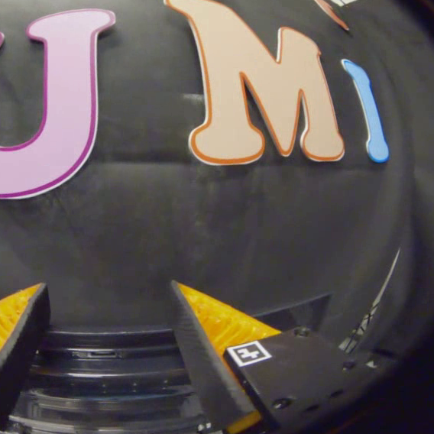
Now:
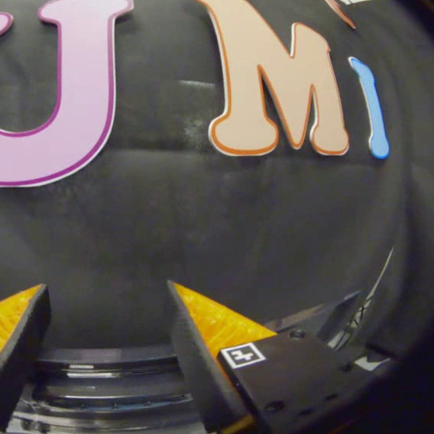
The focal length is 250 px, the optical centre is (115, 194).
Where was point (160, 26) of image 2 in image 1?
[143, 38]
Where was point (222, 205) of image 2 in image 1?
[208, 214]
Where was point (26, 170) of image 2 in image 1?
[15, 182]
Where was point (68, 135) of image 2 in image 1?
[54, 149]
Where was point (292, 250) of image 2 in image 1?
[285, 258]
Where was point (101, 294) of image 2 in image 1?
[90, 303]
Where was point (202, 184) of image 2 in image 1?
[186, 193]
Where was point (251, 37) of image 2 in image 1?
[233, 45]
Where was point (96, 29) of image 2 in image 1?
[80, 45]
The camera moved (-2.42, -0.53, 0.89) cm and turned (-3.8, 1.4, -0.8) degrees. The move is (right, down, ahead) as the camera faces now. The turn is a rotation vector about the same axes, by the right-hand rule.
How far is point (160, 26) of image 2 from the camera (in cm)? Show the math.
In image 1: (143, 38)
Lens distortion: too large to triangulate
Estimated depth ~ 24.4 cm
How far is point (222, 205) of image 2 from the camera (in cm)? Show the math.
In image 1: (208, 214)
Lens distortion: too large to triangulate
Estimated depth ~ 28.5 cm
